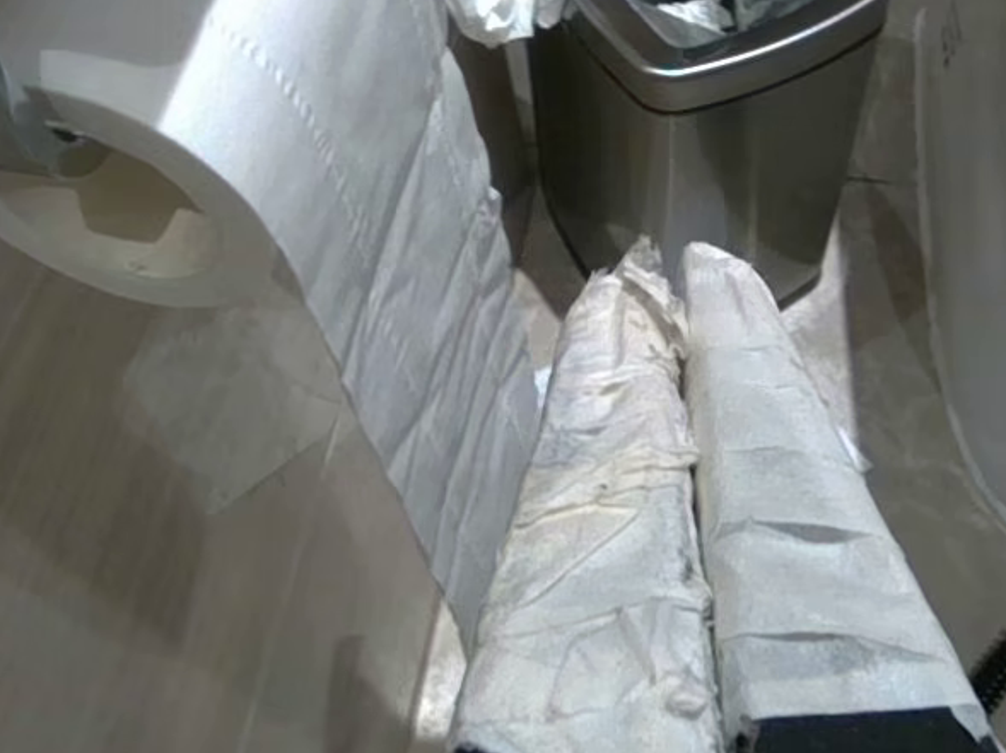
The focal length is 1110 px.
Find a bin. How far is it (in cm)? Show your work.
Position in the image: (701, 111)
Edge pixels: (530, 60), (873, 44)
Apparent size = √((873 - 530)² + (60 - 44)²) = 343 px
True size ≈ 21.6 cm
Distance from the camera = focal length · true size / apparent size = 1110 · 21.6 / 343 = 69.9 cm
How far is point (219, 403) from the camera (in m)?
0.417
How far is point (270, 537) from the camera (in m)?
0.479
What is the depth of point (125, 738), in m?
0.377
